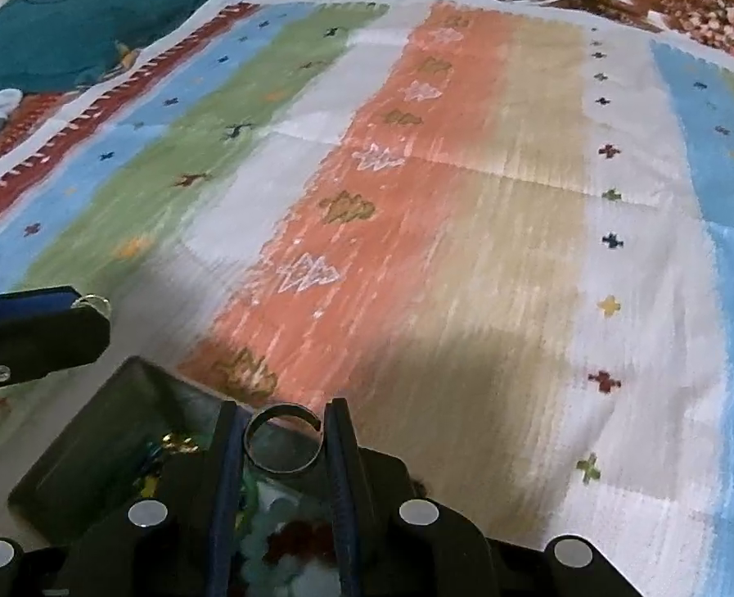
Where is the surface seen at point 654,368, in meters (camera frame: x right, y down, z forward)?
(0.169, 0.039, 0.258)

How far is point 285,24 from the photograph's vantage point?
25.39 inches

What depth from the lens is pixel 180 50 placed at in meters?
0.632

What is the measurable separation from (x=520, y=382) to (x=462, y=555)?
0.202 metres

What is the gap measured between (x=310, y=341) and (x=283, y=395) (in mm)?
37

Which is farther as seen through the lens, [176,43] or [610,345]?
[176,43]

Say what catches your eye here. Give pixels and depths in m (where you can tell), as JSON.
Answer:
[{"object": "teal pillow", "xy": [97, 2], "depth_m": 0.614}, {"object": "plain metal ring", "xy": [281, 440]}]

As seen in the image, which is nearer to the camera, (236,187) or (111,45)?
(236,187)

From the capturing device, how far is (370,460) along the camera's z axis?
102mm

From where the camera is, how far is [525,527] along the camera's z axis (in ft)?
0.680

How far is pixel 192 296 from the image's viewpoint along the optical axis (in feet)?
1.028

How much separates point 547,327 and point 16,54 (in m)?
0.810

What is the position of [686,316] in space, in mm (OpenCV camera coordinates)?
(209, 11, 278)

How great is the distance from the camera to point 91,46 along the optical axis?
22.82 inches

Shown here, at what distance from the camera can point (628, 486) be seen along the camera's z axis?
8.31 inches

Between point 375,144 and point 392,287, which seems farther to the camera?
point 375,144

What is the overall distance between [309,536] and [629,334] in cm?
21.3

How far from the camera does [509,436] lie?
241 millimetres
